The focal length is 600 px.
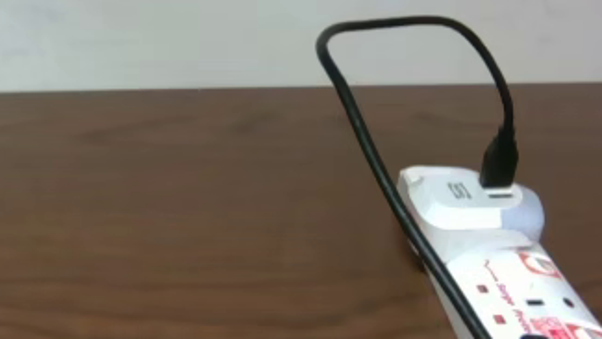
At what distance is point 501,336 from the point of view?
0.30 metres

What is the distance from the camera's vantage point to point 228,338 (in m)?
0.32

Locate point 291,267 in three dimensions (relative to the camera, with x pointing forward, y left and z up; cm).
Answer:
(37.4, 0.7, -6.0)

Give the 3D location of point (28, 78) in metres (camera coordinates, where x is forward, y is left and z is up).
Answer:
(0.586, 0.281, 0.095)

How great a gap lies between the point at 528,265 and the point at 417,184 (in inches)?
3.21

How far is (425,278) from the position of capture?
0.37 metres

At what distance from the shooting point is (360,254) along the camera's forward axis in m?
0.39

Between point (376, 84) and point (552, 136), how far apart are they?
173 mm

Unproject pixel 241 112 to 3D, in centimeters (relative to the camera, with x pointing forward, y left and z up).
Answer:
(56.4, 5.7, 5.4)

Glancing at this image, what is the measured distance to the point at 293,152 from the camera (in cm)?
49.9

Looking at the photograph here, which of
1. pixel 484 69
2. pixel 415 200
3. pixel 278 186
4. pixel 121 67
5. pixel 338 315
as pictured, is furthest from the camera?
pixel 484 69

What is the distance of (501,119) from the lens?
56.4 centimetres

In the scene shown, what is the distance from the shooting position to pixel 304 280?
1.195 ft

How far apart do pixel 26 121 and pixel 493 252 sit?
41.8cm

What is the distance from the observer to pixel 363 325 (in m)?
0.34

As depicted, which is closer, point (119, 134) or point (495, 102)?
point (119, 134)

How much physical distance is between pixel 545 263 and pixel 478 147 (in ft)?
0.61

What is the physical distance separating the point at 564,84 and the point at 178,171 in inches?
15.57

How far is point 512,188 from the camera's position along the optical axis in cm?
37.0

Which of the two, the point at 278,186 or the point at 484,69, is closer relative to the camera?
the point at 278,186

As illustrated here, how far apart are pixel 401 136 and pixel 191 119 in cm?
18.5

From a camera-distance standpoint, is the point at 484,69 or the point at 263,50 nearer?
the point at 263,50

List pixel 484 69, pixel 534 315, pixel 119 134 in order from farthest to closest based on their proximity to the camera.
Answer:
pixel 484 69 > pixel 119 134 > pixel 534 315
